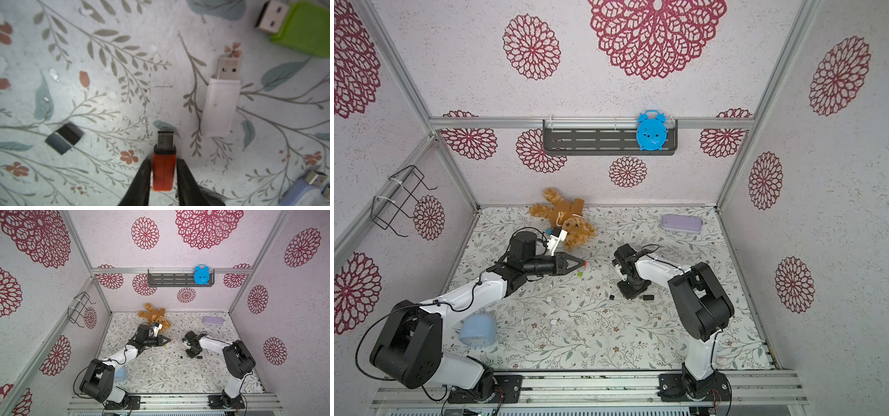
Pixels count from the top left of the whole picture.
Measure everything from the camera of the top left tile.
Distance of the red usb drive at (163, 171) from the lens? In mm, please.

roughly 92 mm

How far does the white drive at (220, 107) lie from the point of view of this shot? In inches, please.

roughly 2.9 in

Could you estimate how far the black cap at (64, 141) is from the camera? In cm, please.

roughly 7.8 cm

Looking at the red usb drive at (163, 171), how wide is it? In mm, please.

roughly 18 mm

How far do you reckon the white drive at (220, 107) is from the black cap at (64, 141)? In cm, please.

roughly 10.6 cm

